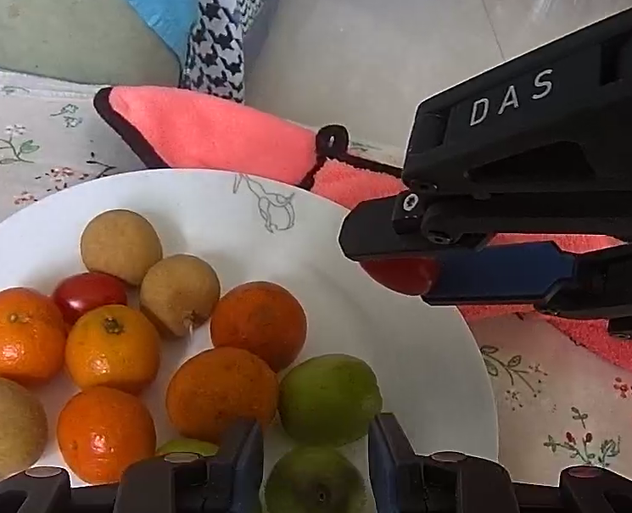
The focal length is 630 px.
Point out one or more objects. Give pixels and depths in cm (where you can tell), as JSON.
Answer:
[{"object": "green fruit", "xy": [316, 492], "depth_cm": 16.3}, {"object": "white plate", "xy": [405, 312]}]

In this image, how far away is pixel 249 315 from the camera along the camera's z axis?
0.666 feet

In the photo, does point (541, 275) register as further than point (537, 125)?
Yes

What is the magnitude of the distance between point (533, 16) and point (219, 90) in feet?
4.42

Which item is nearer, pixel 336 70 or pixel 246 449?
pixel 246 449

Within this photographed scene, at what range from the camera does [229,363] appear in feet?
0.61

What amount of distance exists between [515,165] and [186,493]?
0.08 metres

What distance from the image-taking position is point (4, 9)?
31.6 centimetres

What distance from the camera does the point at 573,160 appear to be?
10.8 centimetres

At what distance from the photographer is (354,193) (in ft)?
0.89

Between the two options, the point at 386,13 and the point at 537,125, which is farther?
the point at 386,13

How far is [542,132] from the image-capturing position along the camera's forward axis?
99 millimetres

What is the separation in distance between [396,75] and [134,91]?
894mm

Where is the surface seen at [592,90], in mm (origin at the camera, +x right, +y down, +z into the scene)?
(43, -26, 89)

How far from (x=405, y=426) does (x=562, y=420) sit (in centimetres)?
7.9

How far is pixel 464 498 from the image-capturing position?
8.7cm

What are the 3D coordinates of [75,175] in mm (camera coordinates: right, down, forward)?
(-111, -38, 279)

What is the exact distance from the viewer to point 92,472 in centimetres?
16.4
